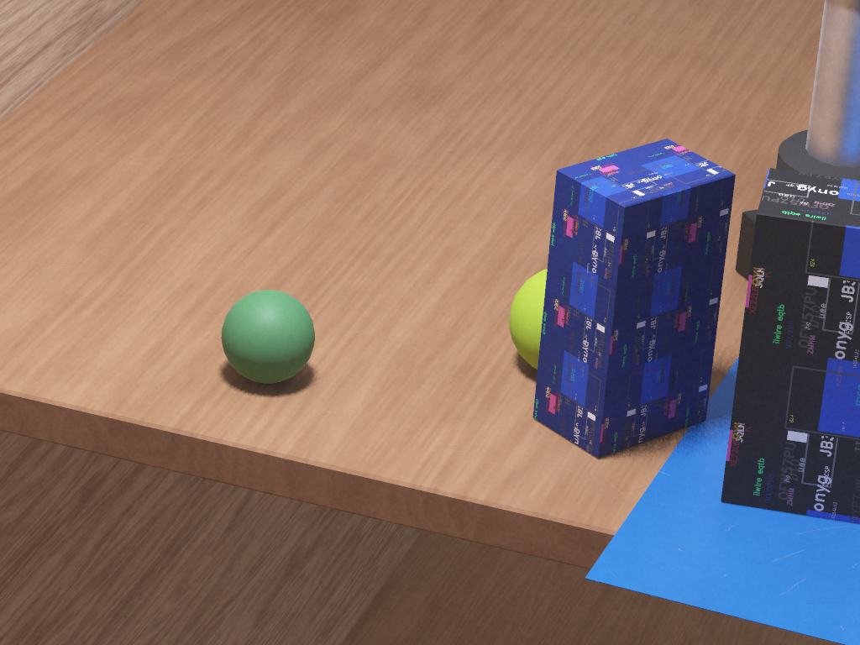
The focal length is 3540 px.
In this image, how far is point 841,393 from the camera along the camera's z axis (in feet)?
6.724

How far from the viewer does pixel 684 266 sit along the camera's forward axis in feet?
6.933

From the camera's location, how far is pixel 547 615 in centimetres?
374.4

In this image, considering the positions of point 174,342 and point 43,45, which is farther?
point 43,45

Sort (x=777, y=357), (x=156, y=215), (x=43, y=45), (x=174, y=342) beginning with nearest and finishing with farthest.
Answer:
(x=777, y=357) → (x=174, y=342) → (x=156, y=215) → (x=43, y=45)

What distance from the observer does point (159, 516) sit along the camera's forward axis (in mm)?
3026

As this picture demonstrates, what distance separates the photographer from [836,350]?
2.038 m

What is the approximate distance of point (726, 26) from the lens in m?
2.776

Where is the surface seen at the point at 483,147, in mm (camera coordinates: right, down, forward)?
(38, -125, 2534)

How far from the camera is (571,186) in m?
2.091

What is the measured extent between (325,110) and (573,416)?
507 mm

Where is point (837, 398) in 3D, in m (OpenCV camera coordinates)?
(0.236, 0.044, 2.051)

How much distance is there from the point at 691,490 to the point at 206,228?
44.2 cm

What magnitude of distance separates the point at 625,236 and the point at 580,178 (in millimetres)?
47

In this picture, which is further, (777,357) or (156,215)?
(156,215)

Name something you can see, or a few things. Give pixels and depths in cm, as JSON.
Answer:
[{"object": "box", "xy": [632, 296], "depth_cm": 209.3}]

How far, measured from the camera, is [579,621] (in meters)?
3.736

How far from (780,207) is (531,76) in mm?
661
